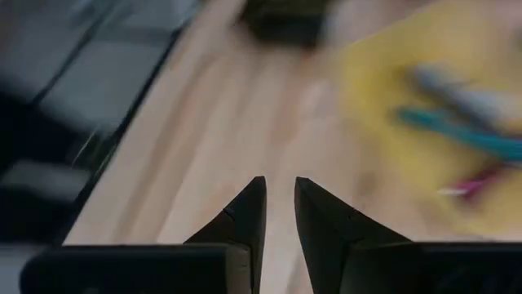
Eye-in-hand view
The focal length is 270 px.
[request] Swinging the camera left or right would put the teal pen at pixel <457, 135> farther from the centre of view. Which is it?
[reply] left
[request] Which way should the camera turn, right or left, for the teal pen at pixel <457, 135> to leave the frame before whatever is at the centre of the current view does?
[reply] left
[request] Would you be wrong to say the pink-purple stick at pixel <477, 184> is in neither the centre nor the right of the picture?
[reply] yes
